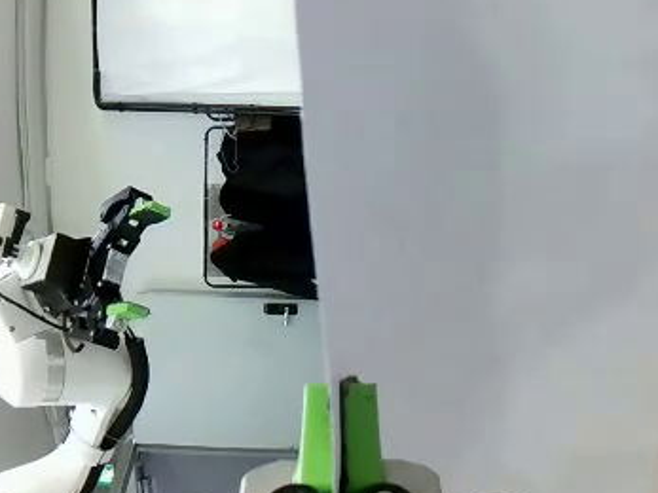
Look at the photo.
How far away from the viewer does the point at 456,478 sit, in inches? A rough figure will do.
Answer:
The distance from the camera to the point at 456,478 is 7 inches.
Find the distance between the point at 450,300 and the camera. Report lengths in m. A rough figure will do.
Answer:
The estimated depth of the point at 450,300 from the camera is 0.17 meters.
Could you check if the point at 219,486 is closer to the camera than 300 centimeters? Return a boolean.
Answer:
false
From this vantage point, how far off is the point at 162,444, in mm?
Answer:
In camera coordinates, the point at 162,444 has a depth of 4854 millimeters.
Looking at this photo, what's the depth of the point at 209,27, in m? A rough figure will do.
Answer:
The depth of the point at 209,27 is 3.87 meters.
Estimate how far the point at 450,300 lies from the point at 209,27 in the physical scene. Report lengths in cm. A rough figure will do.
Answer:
The actual distance between the point at 209,27 and the point at 450,300 is close to 400 centimeters.
